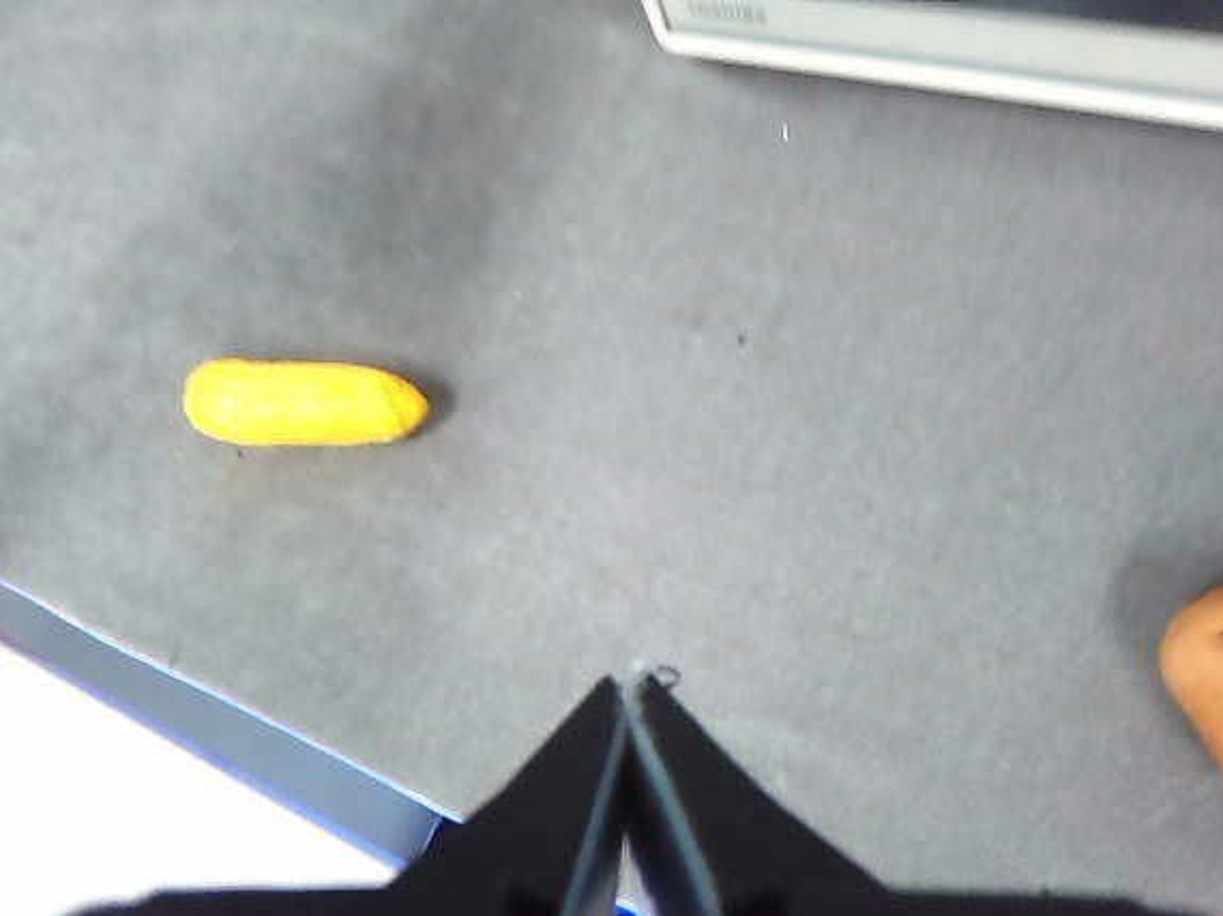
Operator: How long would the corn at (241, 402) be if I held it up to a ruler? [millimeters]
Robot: Approx. 130 mm
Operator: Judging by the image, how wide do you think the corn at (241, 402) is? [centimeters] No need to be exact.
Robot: Approx. 4 cm
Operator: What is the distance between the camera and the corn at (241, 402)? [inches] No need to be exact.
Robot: Approx. 19 in
